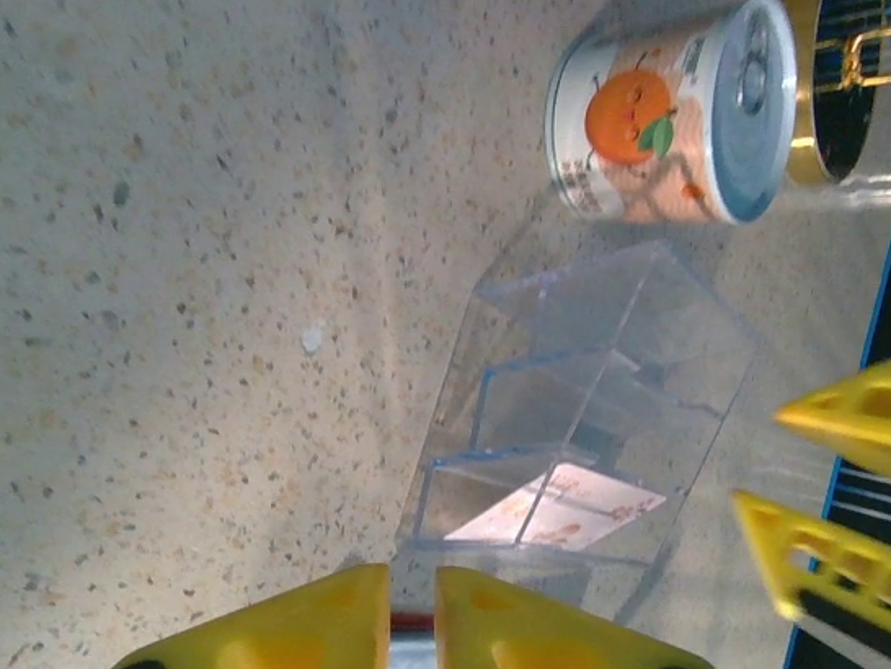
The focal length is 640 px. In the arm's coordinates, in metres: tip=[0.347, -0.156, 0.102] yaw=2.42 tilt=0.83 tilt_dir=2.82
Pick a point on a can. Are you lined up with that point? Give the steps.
Can: at (673, 115)
Spot straight below the gripper: (156, 458)
Gap right in the picture: about 0.152 m
Gap up in the picture: about 0.094 m
Picture right, in the arm's axes = (cos(yaw), sin(yaw)) = (cos(2.42), sin(2.42)) = (-0.751, 0.661)
Picture up, in the arm's axes = (-sin(yaw), cos(yaw)) = (-0.661, -0.751)
Move = gap right * picture right + gap up * picture up = 0.152 * (-0.751, 0.661) + 0.094 * (-0.661, -0.751) = (-0.176, 0.030) m
Goal = tip + move = (0.347, -0.156) + (-0.176, 0.030) = (0.171, -0.126) m
Length of the move = sqrt((-0.176)^2 + 0.030^2) = 0.179 m
Lined up (within 0.02 m)? 0.179 >= 0.02, so no
